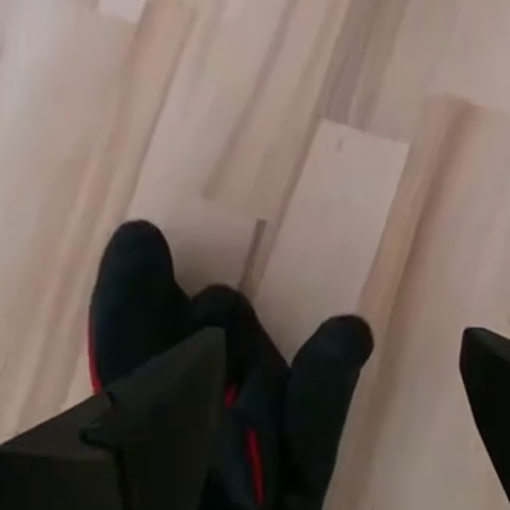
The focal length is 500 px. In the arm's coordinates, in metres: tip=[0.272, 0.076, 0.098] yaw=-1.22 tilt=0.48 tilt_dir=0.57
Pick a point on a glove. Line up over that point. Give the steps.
Glove: pixel (323, 389)
Where the gripper would land: (352, 345)
Offset right in the image ≈ -0.010 m
Offset up in the image ≈ -0.015 m
Image right, in the arm's axes = (cos(yaw), sin(yaw)) = (cos(-1.22), sin(-1.22)) = (0.344, -0.939)
Image up, in the arm's axes = (-sin(yaw), cos(yaw)) = (0.939, 0.344)
Move = offset right * image right + offset up * image up = -0.010 * (0.344, -0.939) + (-0.015) * (0.939, 0.344) = (-0.018, 0.004) m
Goal = tip + move = (0.272, 0.076) + (-0.018, 0.004) = (0.254, 0.080) m
Distance to move = sqrt((-0.018)^2 + 0.004^2) = 0.018 m
Lined up before moving (within 0.02 m)? 0.018 < 0.02, so yes
